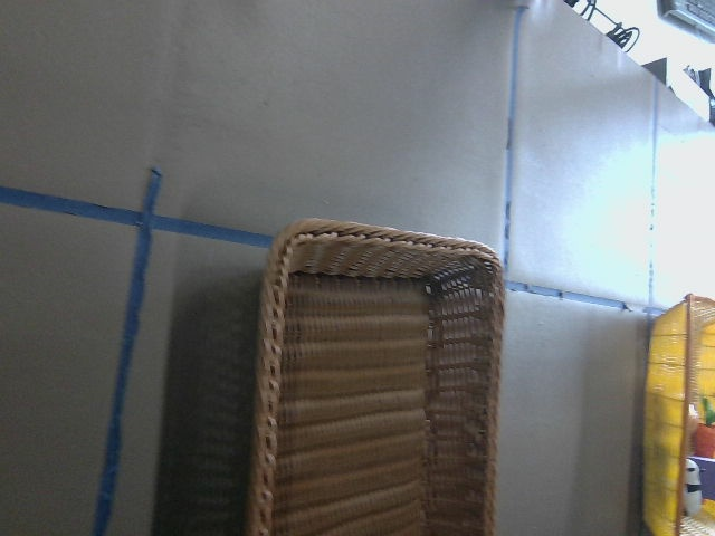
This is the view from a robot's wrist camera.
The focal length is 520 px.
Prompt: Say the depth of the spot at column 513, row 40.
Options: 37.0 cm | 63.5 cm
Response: 63.5 cm

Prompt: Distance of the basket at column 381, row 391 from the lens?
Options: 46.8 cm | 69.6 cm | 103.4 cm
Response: 46.8 cm

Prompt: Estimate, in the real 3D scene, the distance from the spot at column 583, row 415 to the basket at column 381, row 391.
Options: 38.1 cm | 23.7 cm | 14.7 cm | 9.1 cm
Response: 38.1 cm

